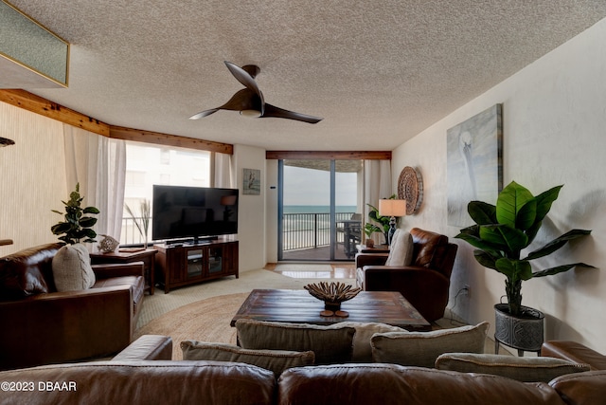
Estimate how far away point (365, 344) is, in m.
1.066
